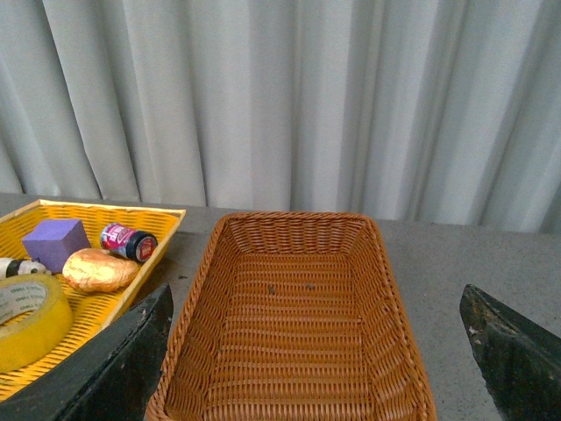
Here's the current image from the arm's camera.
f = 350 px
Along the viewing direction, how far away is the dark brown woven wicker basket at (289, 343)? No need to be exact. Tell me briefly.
It's 396 mm away.

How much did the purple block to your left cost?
I can't tell its price from the picture.

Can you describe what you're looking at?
An empty brown woven basket sits on a grey surface between two dark gripper fingers, with a yellow container of assorted items to the left and a pale curtain behind.

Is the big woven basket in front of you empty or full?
Empty

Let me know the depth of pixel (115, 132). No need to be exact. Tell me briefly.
Looks like 631 mm.

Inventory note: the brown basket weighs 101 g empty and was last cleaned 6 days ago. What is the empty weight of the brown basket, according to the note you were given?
101 g

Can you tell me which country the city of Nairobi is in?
Nairobi is in Kenya.

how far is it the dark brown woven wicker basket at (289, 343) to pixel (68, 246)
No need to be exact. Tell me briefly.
About 342 mm apart.

